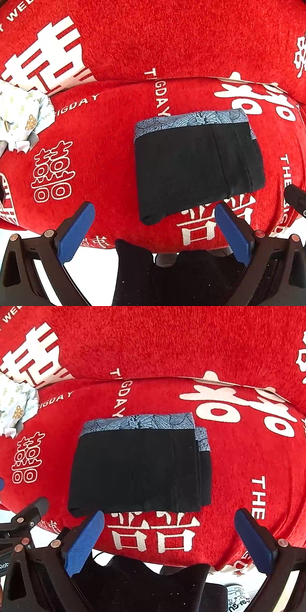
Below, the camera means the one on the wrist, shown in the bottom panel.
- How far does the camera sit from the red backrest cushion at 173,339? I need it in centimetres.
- Approximately 26.1 cm.
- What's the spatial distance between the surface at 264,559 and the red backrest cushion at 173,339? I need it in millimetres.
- Estimated: 380 mm.
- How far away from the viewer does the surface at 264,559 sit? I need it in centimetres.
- Estimated at 5.9 cm.
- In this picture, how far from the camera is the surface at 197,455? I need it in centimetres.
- Looks like 28.3 cm.
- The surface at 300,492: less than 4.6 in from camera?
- No
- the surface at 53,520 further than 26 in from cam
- No
